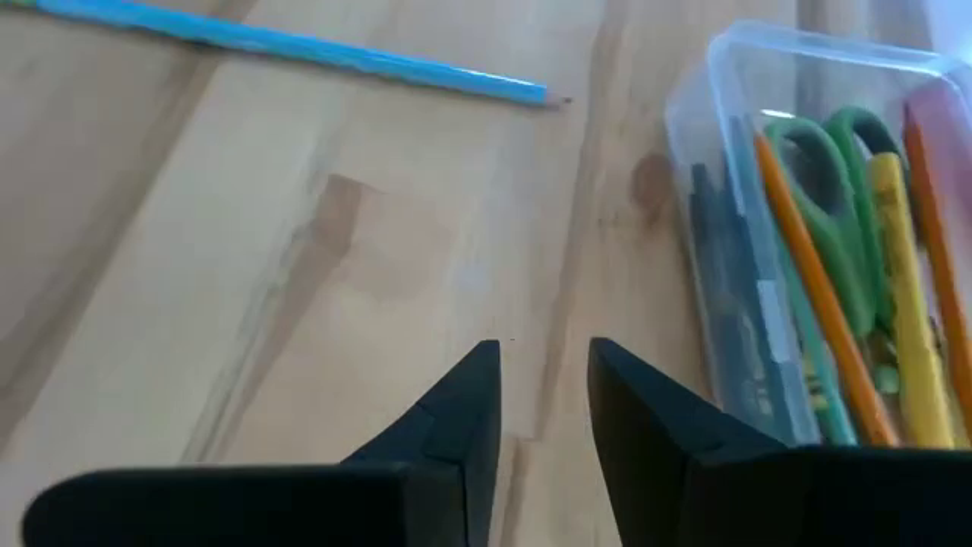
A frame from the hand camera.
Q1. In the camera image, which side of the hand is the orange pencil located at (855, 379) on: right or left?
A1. right

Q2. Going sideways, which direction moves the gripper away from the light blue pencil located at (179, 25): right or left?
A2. right

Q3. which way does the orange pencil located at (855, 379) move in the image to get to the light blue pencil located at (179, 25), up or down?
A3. up

